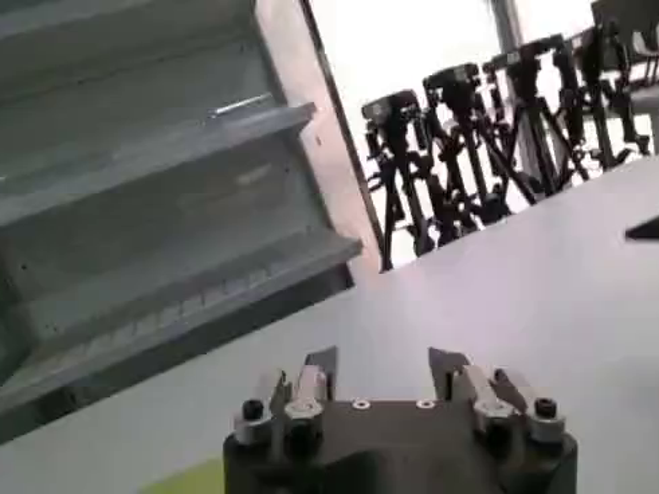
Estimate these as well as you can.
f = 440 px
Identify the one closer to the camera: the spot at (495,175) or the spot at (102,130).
spot at (102,130)

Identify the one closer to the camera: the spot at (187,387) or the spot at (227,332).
spot at (187,387)

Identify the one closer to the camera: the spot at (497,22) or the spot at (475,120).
spot at (475,120)

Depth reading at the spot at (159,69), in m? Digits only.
1.33

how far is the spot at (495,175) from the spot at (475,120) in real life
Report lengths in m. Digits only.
0.24

